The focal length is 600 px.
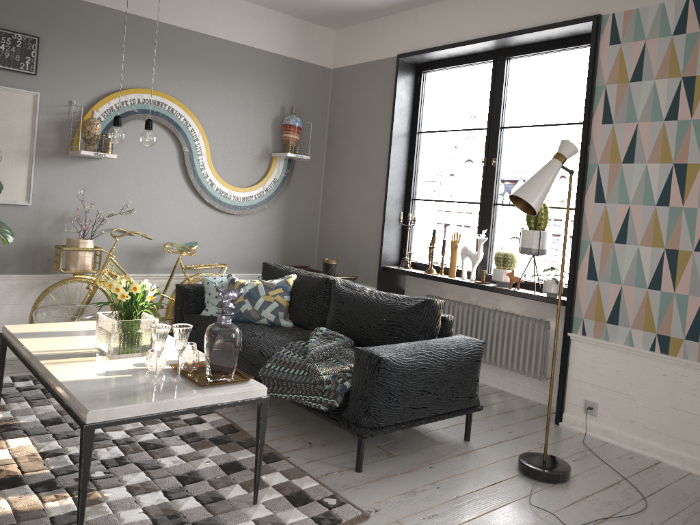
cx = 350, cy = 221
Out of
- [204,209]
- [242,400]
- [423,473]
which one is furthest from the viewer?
[204,209]

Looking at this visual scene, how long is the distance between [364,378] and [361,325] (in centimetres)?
77

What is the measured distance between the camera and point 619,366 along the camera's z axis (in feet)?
11.9

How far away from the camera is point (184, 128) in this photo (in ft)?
16.4

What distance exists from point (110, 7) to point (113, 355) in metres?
3.02

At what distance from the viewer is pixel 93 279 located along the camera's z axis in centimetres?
464

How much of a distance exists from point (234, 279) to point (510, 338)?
205 cm

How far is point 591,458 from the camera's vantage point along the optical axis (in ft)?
11.0

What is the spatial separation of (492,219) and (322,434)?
2155 millimetres

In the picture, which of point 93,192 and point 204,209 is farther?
point 204,209

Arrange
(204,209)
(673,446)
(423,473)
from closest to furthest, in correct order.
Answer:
(423,473), (673,446), (204,209)

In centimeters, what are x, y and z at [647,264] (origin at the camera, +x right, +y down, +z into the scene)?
(174, 25, 354)

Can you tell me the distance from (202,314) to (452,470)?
215 cm

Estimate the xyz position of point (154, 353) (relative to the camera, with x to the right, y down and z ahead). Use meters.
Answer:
(-0.82, 0.56, 2.53)

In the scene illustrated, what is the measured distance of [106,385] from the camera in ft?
7.61

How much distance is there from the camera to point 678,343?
338cm

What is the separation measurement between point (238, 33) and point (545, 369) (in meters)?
3.71

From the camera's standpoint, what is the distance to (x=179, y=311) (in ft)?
14.7

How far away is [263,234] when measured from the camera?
559 cm

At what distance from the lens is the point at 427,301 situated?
3472 millimetres

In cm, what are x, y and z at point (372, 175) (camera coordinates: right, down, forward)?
(21, -41, 541)

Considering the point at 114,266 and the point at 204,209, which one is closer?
the point at 114,266

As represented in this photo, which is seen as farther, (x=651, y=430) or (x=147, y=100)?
(x=147, y=100)
